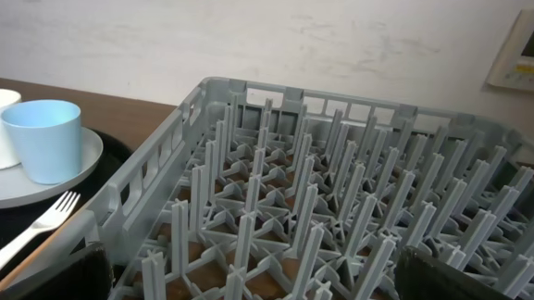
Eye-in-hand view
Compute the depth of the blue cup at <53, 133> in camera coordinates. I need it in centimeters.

32.8 centimeters.

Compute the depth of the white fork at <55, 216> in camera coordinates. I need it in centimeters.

31.9 centimeters.

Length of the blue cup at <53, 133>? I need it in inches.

4.0 inches.

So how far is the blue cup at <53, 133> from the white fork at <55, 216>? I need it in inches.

3.5 inches.

